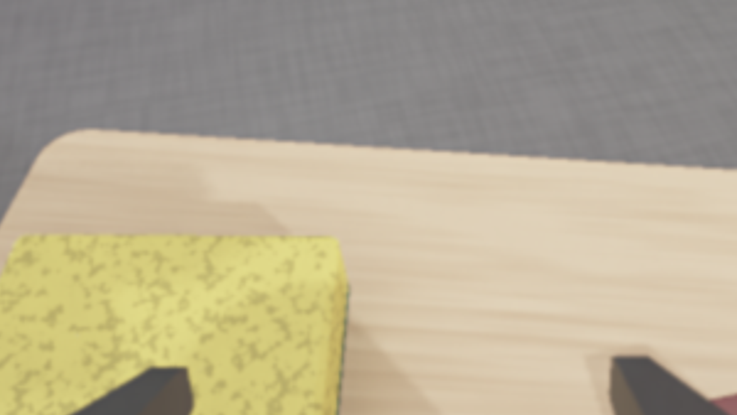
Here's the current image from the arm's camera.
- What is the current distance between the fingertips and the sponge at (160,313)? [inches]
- That's about 4.5 in.
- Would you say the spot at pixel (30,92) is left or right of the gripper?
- That's left.
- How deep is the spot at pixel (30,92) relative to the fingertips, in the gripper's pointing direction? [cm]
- Something like 19.6 cm.
